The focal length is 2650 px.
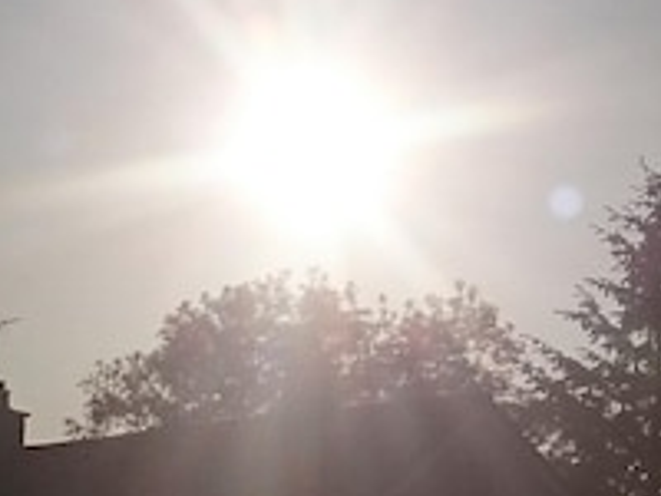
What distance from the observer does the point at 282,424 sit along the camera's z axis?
48.7 metres

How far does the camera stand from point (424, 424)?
1848 inches

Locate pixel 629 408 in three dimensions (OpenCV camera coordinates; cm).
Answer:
(754, 406, 6666)

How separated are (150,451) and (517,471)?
285 inches

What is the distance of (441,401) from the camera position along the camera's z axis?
4762 cm

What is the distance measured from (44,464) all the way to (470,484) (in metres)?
9.48

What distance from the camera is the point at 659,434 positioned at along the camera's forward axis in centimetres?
6625

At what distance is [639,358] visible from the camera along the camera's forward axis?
67279 millimetres

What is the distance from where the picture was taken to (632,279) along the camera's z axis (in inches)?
2651

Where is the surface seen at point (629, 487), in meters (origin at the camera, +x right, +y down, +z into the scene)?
(7.51, 6.04, 66.43)

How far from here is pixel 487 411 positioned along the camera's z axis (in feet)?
155

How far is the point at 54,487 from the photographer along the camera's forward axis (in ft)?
166

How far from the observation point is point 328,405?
50.6m

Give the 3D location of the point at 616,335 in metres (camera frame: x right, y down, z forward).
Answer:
(7.29, 2.25, 67.37)
